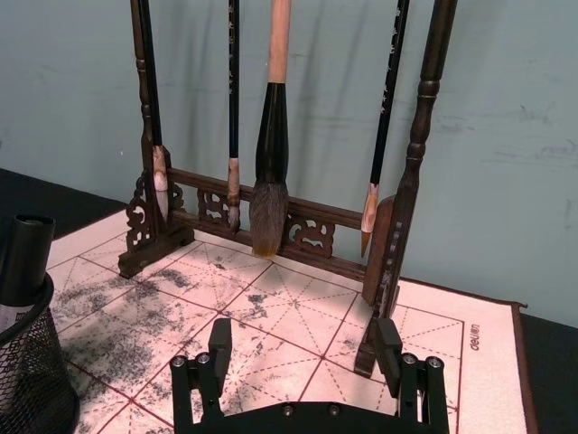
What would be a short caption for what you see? Brushes hanging on a wooden stand
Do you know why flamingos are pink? Flamingos turn pink because of pigments in the algae and shrimp they eat.
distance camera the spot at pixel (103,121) approximately 50.7 cm
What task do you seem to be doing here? Handling calligraphy brushes on a rack
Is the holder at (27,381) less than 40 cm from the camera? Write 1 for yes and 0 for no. 1
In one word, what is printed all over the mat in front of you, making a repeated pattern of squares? Grid
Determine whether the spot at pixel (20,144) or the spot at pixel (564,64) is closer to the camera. the spot at pixel (564,64)
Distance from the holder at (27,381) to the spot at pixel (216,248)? approximately 25.1 cm
